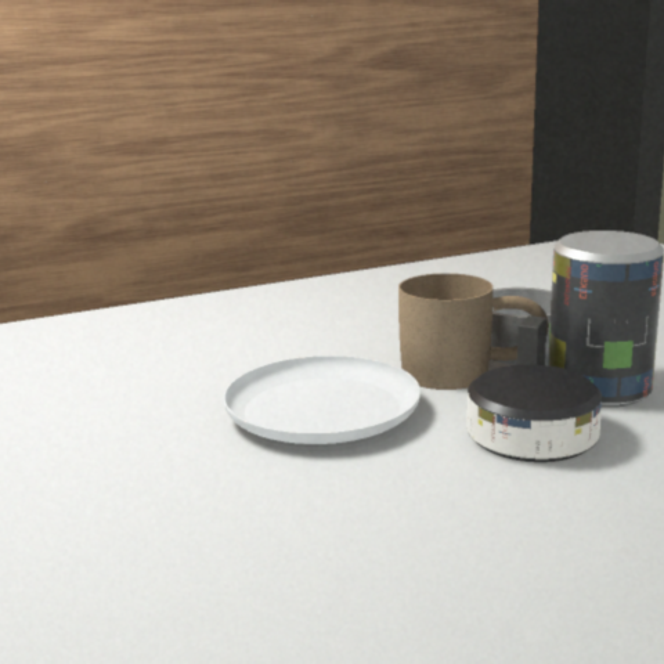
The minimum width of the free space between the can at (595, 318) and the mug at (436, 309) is 0.2in.
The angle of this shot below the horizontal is 20°.
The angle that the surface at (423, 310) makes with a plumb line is 0°.
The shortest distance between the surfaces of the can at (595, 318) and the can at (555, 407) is 0.7in.
